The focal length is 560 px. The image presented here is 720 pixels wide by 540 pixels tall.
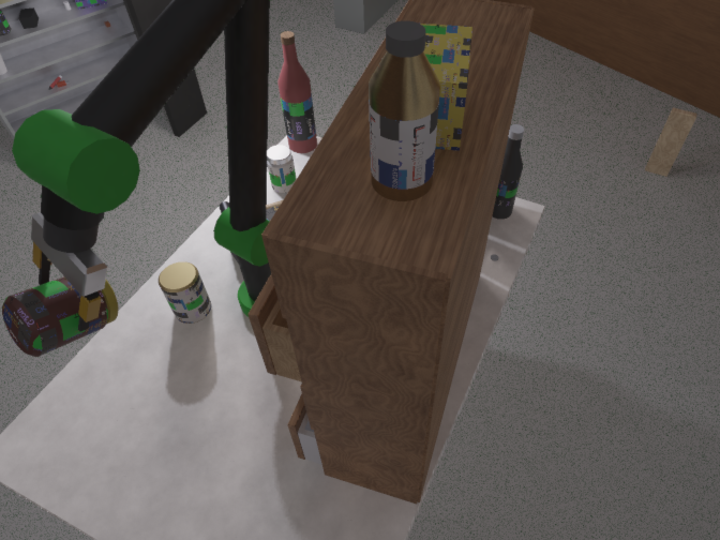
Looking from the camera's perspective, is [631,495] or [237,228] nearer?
[237,228]

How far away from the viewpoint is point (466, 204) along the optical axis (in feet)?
1.642

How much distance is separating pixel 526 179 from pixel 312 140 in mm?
1503

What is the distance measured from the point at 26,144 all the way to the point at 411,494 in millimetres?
687

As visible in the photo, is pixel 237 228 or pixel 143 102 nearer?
pixel 143 102

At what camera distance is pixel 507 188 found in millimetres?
1207

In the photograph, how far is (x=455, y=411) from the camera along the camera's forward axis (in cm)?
98.2

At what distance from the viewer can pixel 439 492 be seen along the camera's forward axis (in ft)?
5.651

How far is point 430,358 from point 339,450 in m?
0.341

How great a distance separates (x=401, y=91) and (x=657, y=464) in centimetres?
178.0

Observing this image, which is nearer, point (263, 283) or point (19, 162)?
point (19, 162)

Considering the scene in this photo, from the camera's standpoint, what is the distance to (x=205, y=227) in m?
1.298

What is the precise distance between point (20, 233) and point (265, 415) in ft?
6.723

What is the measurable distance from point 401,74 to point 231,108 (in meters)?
0.480

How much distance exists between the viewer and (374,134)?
46.6cm

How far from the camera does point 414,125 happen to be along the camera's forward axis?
443mm

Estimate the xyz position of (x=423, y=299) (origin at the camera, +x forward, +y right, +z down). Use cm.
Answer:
(47.3, 5.4, 2.5)

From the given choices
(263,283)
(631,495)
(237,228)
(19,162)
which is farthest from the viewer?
(631,495)

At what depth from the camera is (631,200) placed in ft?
8.236

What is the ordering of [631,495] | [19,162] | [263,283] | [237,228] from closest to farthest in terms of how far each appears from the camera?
[19,162] < [237,228] < [263,283] < [631,495]

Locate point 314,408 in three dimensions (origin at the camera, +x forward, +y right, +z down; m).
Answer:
(0.728, -0.059, 0.180)

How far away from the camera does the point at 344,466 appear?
2.823ft

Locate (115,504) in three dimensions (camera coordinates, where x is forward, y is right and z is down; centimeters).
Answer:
(91.1, -38.9, 37.3)
